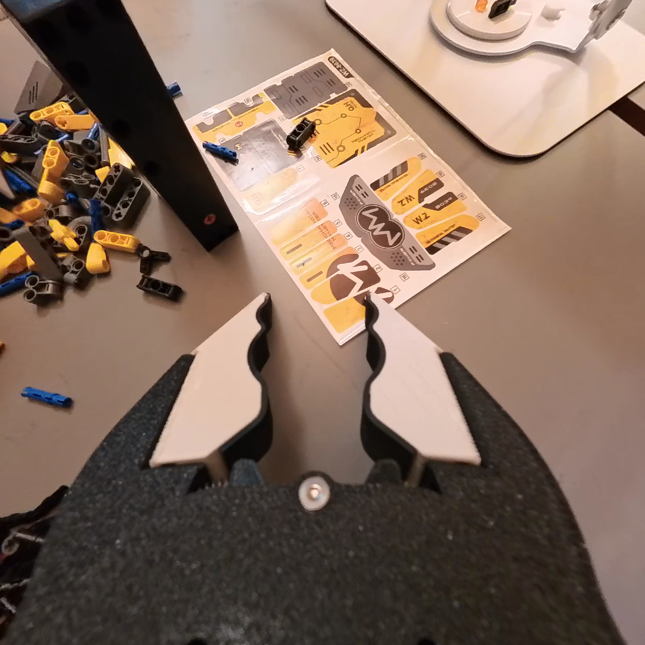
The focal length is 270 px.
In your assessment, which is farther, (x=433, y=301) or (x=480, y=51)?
(x=480, y=51)

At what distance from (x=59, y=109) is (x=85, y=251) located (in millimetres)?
104

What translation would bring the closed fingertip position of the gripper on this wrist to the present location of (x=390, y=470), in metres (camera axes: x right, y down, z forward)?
(0.015, 0.047, -0.093)

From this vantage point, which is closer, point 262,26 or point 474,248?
point 474,248

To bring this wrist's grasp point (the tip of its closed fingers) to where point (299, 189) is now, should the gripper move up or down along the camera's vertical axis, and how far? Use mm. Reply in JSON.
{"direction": "up", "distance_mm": 72}

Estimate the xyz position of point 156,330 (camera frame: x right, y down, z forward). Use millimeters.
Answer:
(-93, 5, 151)

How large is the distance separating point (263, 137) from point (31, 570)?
0.26m

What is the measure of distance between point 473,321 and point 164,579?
16.1cm

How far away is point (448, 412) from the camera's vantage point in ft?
0.24

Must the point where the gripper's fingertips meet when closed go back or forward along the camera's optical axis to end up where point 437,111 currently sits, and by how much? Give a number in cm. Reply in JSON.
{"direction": "forward", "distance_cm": 4.0}

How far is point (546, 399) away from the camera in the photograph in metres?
0.14

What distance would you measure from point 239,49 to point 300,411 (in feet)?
0.89

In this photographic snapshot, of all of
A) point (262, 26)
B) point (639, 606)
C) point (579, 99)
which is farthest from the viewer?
point (262, 26)

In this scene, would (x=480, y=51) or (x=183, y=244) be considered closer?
(x=183, y=244)

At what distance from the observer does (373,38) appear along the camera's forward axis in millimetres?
207

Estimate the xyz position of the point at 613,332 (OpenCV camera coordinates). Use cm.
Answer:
(16.1, 0.5, 15.0)

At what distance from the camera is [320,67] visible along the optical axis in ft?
0.67

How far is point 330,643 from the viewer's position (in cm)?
3.6

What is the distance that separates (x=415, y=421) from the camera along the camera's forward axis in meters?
0.07

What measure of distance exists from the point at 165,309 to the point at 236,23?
24.2 centimetres

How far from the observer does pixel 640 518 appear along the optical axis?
0.413 feet

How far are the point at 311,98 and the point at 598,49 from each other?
0.22 meters

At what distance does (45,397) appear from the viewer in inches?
5.36

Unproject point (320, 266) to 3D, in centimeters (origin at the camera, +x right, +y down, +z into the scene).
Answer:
(-0.1, -3.3, 16.2)

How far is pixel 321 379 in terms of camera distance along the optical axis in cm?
14.4

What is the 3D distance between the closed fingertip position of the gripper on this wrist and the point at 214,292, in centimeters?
6.3

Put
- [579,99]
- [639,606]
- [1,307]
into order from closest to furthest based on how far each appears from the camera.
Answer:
[639,606]
[1,307]
[579,99]
